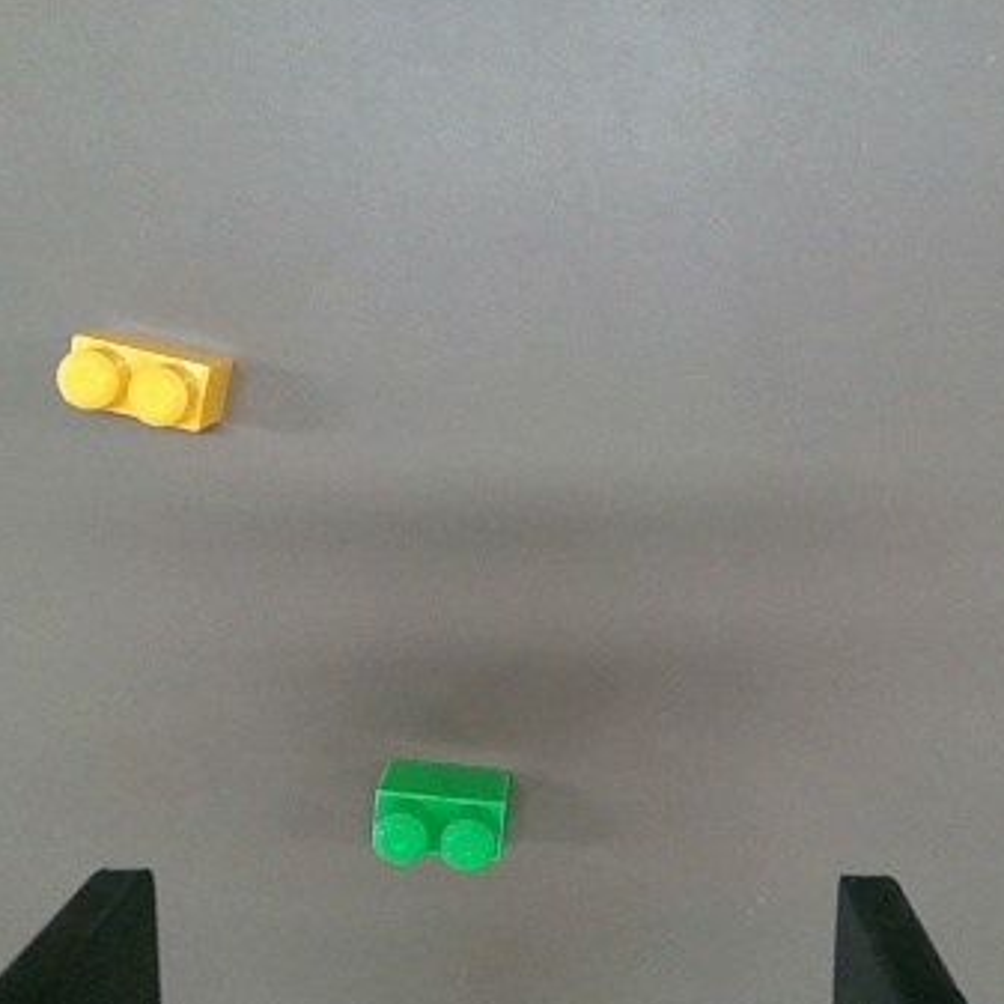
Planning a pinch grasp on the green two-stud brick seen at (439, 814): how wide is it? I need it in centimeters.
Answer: 6.5 centimeters
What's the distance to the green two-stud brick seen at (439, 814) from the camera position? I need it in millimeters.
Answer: 552 millimeters
